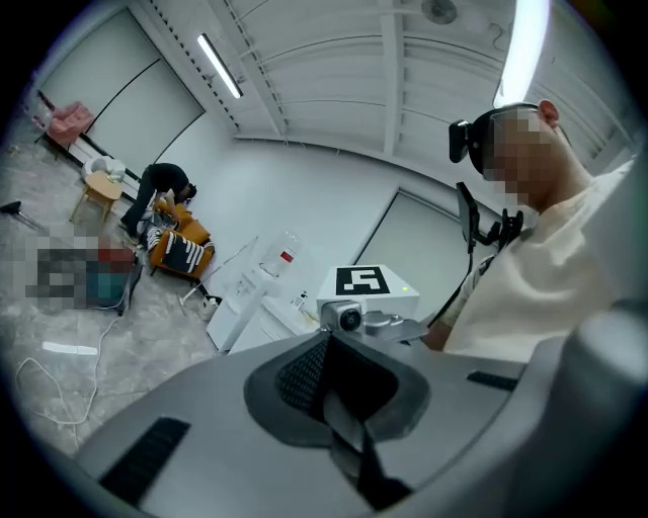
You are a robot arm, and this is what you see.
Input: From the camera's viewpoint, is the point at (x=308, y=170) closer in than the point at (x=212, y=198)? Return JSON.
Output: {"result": true}
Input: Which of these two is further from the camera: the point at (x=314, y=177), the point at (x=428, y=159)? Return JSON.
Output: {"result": "point at (x=314, y=177)"}
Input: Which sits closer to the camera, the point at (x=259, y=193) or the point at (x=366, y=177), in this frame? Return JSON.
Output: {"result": "point at (x=366, y=177)"}
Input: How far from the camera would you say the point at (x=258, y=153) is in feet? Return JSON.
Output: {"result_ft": 8.1}
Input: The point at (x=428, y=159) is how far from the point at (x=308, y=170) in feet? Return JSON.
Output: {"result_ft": 5.1}
